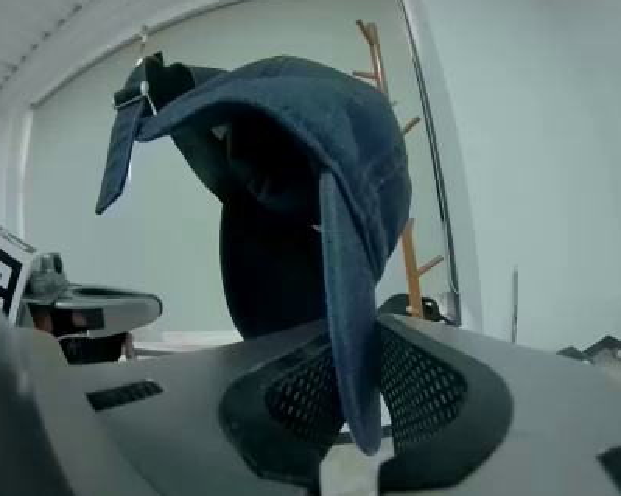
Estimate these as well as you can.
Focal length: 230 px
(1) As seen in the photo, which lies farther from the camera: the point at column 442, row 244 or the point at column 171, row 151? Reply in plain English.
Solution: Between the point at column 442, row 244 and the point at column 171, row 151, the one lying at greater depth is the point at column 171, row 151.
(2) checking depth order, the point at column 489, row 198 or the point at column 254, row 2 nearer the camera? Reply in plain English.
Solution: Of the point at column 489, row 198 and the point at column 254, row 2, nearest the camera position is the point at column 489, row 198.
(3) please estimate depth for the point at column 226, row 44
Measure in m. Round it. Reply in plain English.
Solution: The point at column 226, row 44 is at a depth of 1.03 m.
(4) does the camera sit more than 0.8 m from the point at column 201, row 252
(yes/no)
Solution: yes
